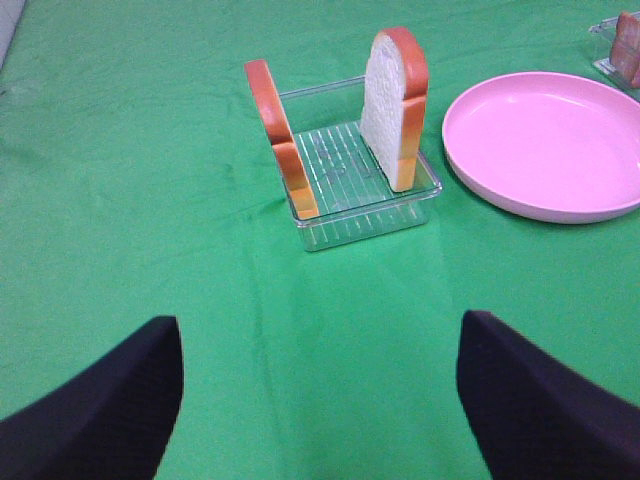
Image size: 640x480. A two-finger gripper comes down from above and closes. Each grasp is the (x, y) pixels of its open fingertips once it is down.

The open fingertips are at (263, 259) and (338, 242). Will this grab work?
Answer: No

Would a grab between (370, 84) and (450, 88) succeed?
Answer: Yes

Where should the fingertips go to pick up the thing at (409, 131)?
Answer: [[231, 128], [308, 112]]

